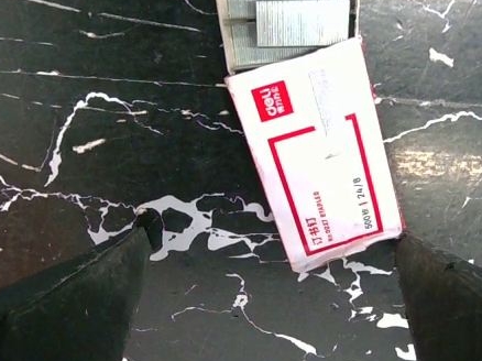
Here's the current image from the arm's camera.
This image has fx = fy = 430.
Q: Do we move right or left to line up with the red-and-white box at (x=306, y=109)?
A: right
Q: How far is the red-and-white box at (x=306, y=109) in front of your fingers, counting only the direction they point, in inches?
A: about 0.6 inches
